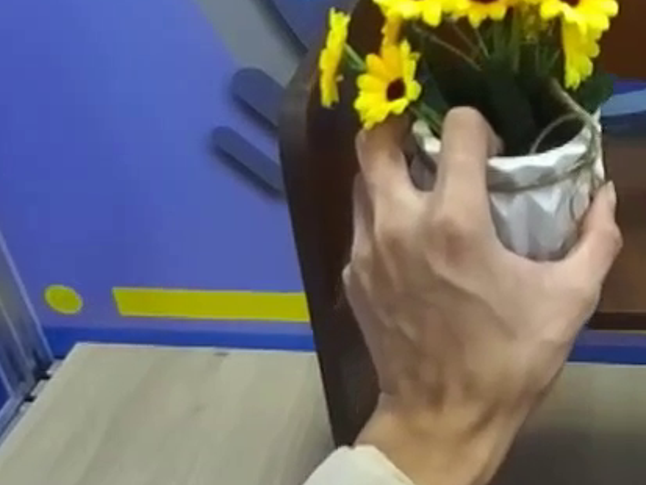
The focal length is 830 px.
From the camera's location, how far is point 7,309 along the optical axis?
88.2 centimetres

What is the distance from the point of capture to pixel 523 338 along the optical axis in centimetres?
31.4

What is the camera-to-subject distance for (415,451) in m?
0.311

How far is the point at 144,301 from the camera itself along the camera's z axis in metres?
0.867

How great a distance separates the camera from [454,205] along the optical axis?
307 millimetres

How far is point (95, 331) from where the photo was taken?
2.919 ft
